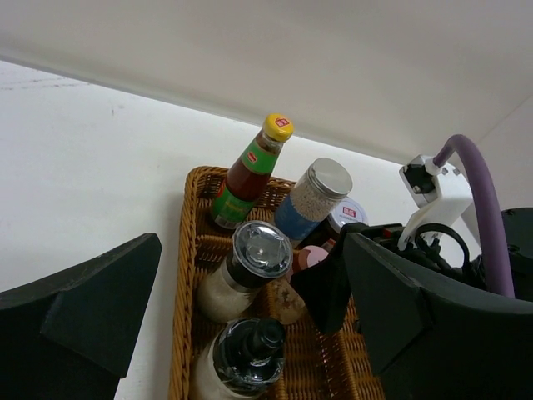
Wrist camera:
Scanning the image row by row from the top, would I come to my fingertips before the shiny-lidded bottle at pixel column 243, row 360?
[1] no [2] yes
[2]
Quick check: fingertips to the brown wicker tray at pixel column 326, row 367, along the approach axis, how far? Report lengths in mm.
13 mm
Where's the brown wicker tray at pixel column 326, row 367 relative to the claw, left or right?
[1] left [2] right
[2]
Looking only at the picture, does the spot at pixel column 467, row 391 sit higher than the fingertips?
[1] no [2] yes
[1]
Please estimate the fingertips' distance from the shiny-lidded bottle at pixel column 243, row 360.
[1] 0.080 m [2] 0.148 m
[2]
